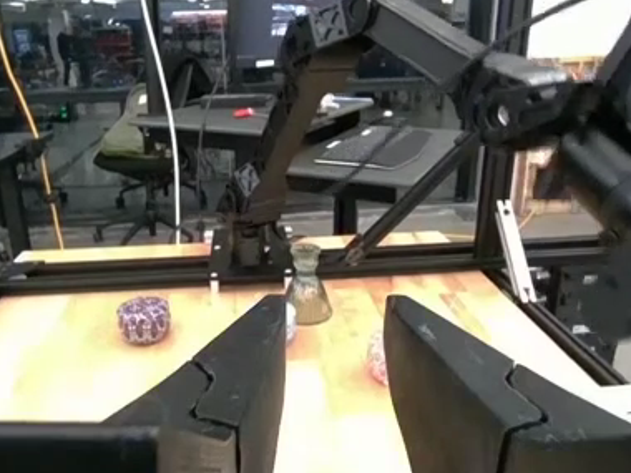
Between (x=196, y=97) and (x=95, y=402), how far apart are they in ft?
8.543

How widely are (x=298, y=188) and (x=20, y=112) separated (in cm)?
267.8

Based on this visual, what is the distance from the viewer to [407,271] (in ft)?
2.755

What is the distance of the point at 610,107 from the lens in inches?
13.93

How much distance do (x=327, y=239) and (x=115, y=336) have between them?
1.375 ft

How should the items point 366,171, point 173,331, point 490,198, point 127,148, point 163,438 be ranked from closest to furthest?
point 163,438 < point 173,331 < point 490,198 < point 366,171 < point 127,148

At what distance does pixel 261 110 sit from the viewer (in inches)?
57.37

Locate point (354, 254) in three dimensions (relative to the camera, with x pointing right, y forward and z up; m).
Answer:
(0.057, 0.826, -0.028)

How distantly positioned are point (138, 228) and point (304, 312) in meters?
2.783

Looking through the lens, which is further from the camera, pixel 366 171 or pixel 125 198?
pixel 125 198

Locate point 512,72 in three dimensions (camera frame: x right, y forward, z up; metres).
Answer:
(0.147, 0.408, 0.123)

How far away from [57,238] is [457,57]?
9.181ft

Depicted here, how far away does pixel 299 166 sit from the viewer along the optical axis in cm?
122.4

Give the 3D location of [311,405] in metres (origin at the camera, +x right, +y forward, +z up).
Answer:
(-0.005, 0.546, -0.171)

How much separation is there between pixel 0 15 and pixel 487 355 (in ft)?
12.559

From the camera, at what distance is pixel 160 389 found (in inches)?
2.56

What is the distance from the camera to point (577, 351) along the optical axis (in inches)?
25.49

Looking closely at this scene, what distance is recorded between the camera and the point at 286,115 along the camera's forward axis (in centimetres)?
61.9

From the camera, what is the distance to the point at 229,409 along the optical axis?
6.1cm

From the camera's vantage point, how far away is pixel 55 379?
0.576 metres

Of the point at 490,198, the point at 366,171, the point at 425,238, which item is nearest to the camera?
the point at 490,198

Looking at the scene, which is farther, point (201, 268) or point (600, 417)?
point (201, 268)

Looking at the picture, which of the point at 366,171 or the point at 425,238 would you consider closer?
the point at 425,238
